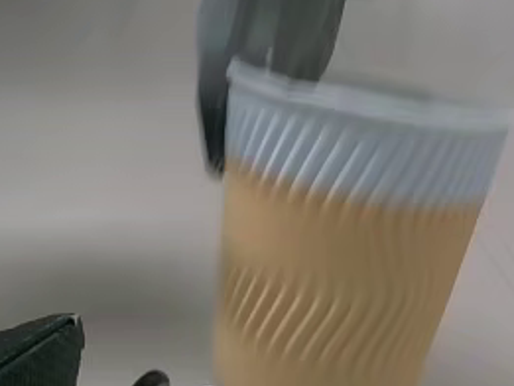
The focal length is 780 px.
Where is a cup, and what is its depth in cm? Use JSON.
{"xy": [355, 186], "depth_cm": 16.0}
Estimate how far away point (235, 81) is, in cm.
16.9
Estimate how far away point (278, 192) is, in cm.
16.6
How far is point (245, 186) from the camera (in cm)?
17.3
